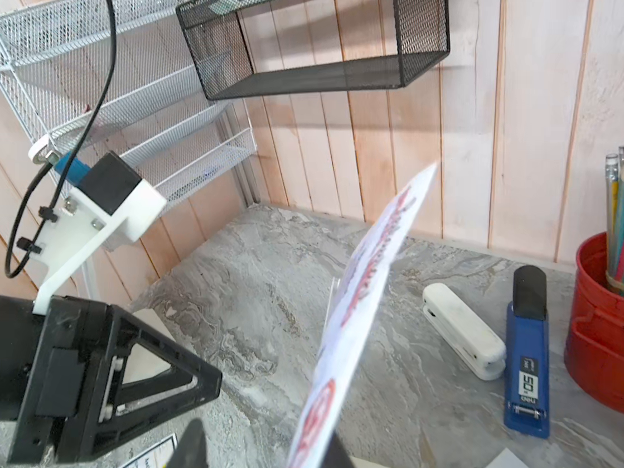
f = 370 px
### Suppose the blue stapler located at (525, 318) gets flicked horizontally so it leaves the picture as soon as possible. Does it go right or left?
Right.

### Would rotating the camera to the right push the blue stapler further from the centre of view?
No.

